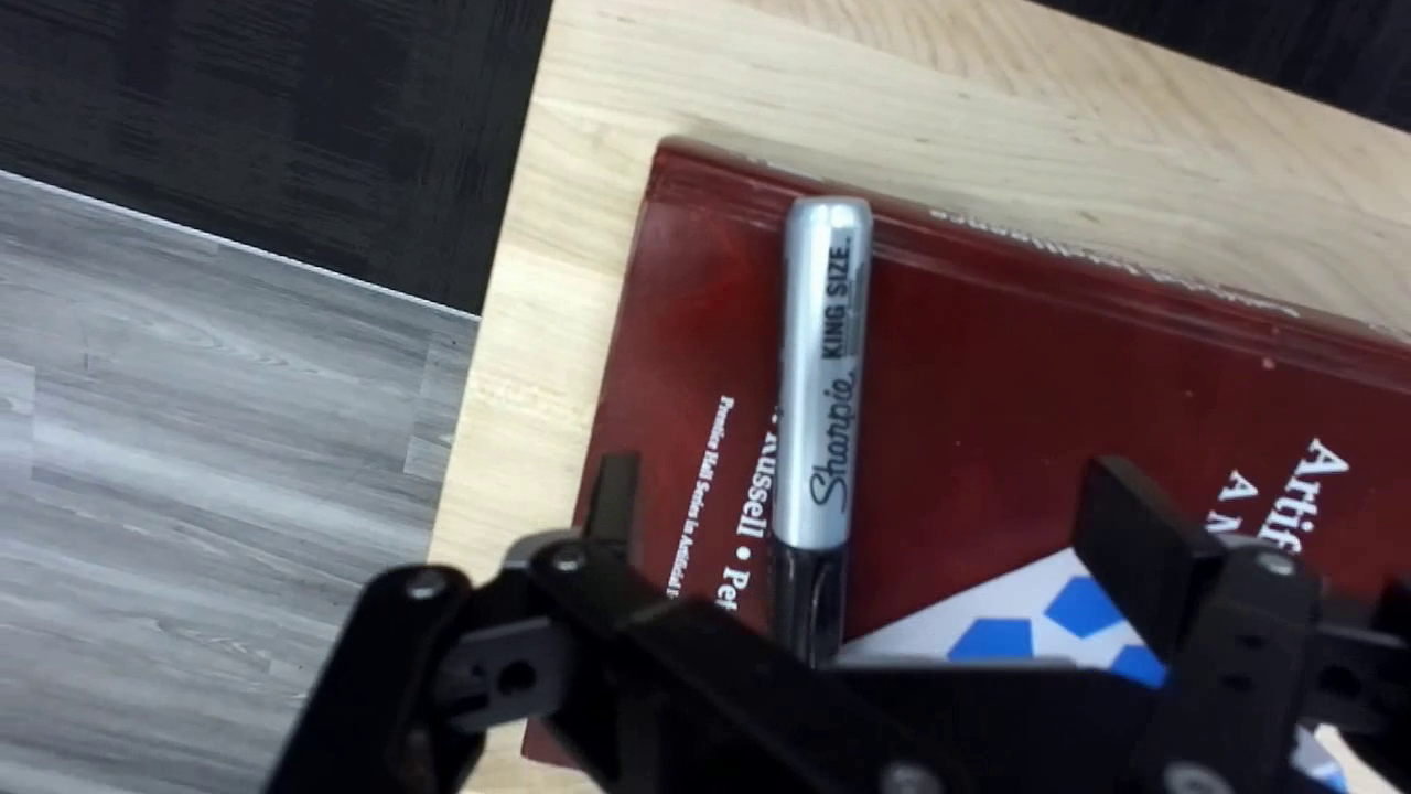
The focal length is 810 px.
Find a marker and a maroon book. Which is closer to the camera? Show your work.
Marker: at (830, 218), depth ≈ 19.1 cm
Maroon book: at (1061, 354), depth ≈ 21.5 cm
Comparison: 19.1 < 21.5
Closer: marker
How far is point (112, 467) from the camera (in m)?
1.24
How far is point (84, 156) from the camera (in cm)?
109.4
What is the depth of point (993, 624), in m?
0.22
